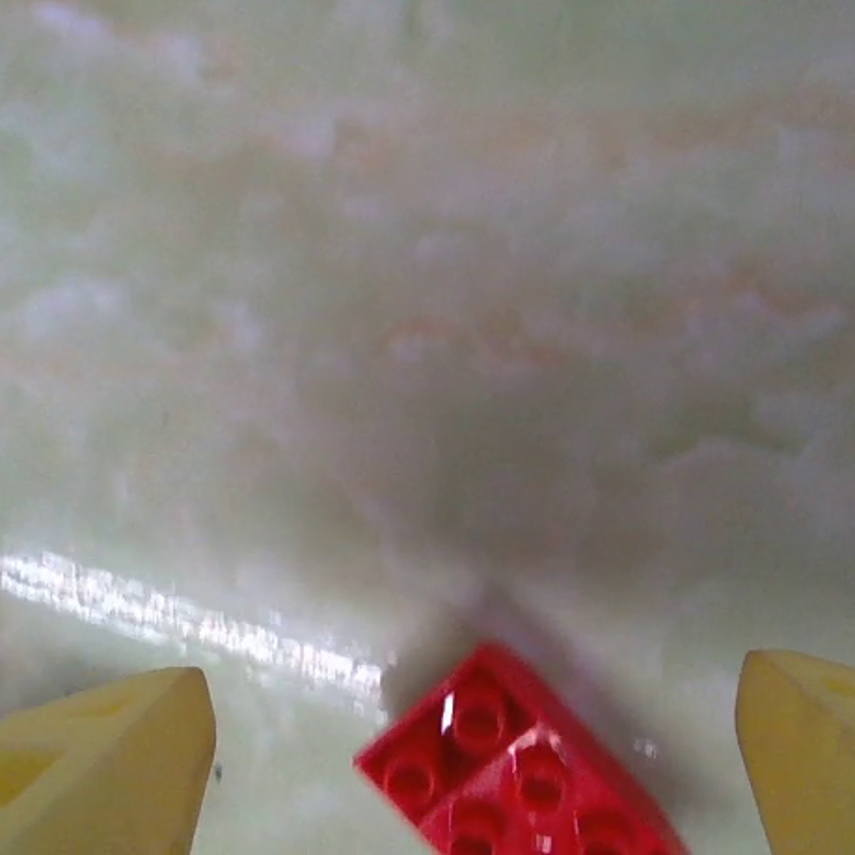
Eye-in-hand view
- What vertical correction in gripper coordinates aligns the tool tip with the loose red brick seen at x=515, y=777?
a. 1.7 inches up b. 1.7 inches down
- b
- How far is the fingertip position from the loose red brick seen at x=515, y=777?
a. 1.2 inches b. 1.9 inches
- b
